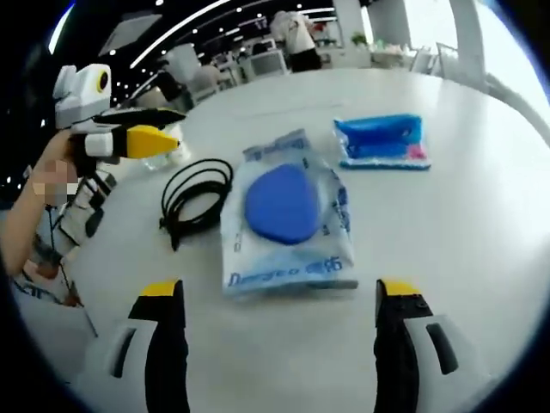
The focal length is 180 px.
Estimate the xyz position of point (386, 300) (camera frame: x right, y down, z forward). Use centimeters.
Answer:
(5.1, 4.6, 6.6)

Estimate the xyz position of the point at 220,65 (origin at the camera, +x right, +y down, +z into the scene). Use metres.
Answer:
(-1.028, -2.436, 2.437)

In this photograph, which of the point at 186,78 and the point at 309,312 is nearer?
the point at 309,312

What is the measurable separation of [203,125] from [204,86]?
8.565ft

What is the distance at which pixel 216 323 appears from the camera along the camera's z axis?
126mm

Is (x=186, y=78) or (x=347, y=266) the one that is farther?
(x=186, y=78)

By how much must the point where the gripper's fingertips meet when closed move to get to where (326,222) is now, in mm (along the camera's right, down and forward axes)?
(32, -38, 30)

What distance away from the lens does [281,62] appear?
169.9cm

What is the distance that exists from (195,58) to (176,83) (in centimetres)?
72.3

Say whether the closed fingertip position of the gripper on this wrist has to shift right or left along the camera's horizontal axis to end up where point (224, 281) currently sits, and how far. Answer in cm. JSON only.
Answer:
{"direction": "left", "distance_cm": 5.4}

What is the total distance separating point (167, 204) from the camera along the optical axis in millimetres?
243

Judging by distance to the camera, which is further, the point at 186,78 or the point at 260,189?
the point at 186,78

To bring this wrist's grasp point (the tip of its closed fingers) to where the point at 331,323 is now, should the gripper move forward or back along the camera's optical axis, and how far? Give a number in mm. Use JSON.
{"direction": "back", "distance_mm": 19}

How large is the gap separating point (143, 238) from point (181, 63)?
3.70 meters

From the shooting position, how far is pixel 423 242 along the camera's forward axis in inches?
4.87

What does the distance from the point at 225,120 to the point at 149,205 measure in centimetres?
31.5

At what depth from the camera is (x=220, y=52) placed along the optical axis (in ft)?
7.73

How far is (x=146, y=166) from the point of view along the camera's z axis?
1.449 ft

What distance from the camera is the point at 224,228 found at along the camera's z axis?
17.5 centimetres

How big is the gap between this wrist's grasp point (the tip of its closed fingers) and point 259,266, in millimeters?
32

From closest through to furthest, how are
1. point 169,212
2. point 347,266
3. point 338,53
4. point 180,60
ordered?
point 347,266 < point 169,212 < point 338,53 < point 180,60

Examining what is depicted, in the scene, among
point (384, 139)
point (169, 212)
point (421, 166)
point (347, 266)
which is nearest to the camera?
point (347, 266)

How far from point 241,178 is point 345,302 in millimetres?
184

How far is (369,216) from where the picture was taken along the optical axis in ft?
0.52

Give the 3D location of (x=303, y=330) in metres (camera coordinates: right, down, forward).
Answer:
(0.019, 0.094, 0.110)

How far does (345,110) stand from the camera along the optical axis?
32.3 centimetres

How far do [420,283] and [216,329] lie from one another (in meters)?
0.17
